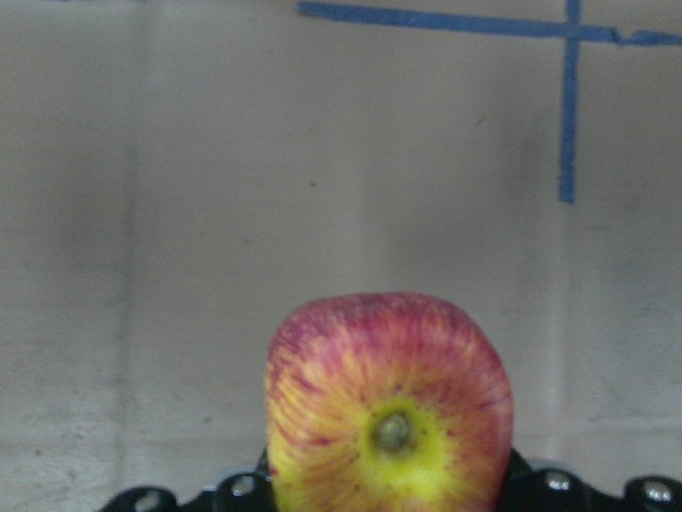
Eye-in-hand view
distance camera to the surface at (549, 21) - 30.2 cm
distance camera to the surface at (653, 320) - 31.1 cm
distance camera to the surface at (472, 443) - 11.4 cm
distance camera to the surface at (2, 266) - 26.4 cm
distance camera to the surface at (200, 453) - 27.5 cm
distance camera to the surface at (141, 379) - 27.1 cm
